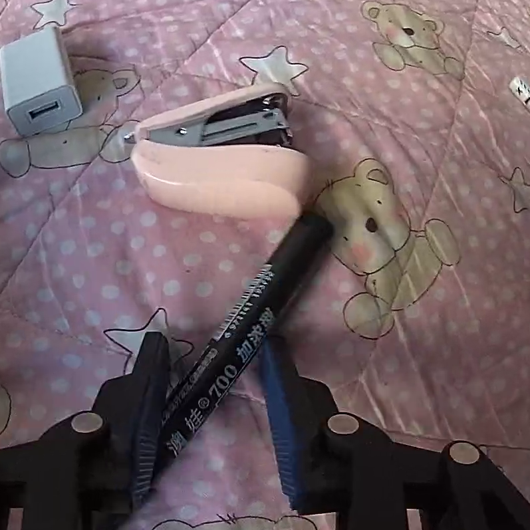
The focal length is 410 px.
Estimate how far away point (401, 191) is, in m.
0.148
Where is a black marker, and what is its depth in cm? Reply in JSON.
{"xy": [234, 346], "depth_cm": 11.8}
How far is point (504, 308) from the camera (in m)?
0.131
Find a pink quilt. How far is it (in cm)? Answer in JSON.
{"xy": [500, 307], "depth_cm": 13.1}
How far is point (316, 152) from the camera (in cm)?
15.3
